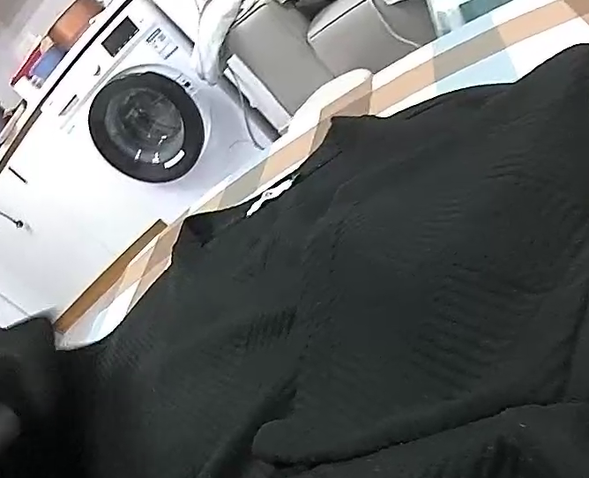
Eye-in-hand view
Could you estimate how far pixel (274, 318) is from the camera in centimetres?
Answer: 32 centimeters
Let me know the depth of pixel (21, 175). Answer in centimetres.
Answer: 258 centimeters
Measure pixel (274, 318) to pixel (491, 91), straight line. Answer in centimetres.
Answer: 21 centimeters
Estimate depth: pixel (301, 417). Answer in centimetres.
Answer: 24 centimeters
